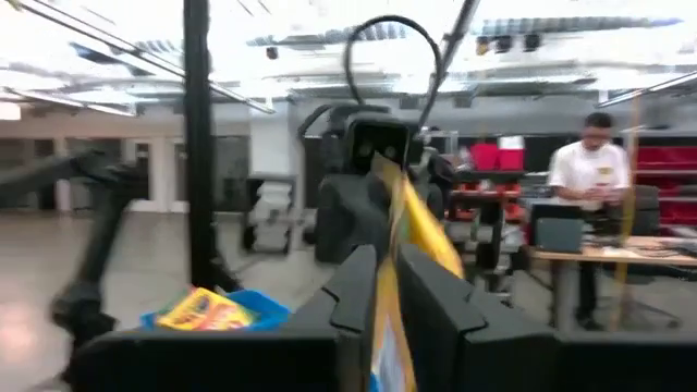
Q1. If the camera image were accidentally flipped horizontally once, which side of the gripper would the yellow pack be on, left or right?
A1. Right.

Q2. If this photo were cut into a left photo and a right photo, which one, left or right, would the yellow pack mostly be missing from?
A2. Right.

